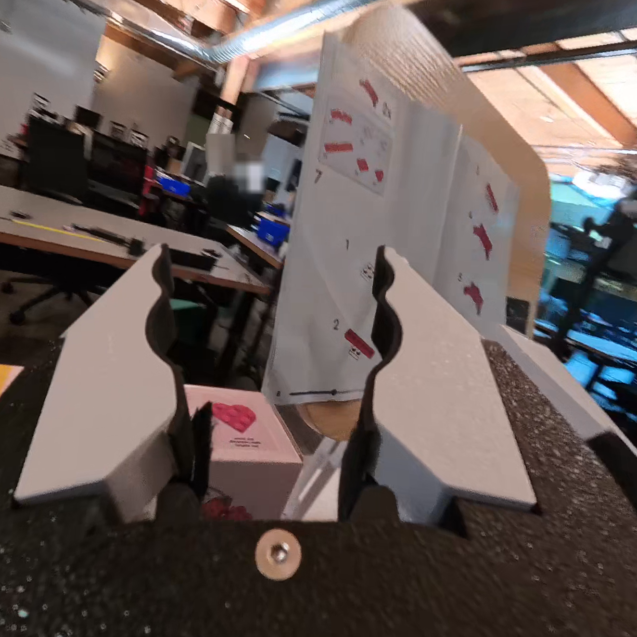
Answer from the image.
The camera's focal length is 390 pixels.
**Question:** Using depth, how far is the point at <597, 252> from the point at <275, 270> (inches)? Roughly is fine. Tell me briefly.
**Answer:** The point at <597, 252> and the point at <275, 270> are 46 in apart.

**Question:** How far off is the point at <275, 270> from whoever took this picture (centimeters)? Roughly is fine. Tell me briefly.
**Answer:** Along the camera's viewing axis, the point at <275, 270> is 160 cm out.

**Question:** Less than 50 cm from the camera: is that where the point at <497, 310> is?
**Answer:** yes

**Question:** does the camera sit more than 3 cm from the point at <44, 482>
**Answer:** yes

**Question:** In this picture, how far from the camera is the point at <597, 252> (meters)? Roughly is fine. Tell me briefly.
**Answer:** The point at <597, 252> sits 0.59 m from the camera.

